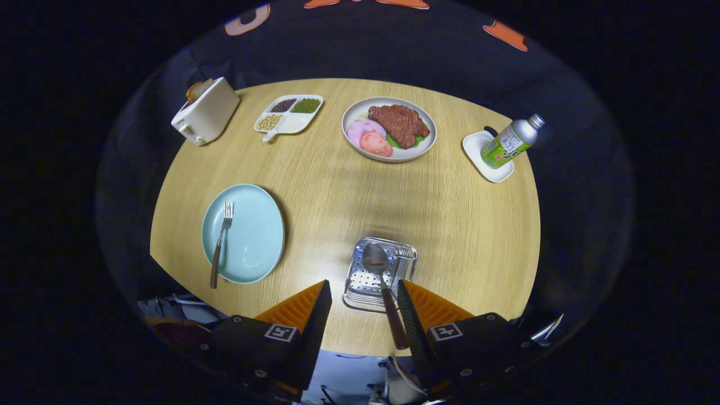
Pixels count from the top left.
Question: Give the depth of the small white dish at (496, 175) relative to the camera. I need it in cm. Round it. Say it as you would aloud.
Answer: Thirty-four centimetres.

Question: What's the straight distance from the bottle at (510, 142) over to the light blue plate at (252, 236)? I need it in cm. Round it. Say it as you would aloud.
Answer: Fifty-three centimetres.

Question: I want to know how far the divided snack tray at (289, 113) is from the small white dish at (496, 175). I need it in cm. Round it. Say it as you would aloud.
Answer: Fifty-two centimetres.

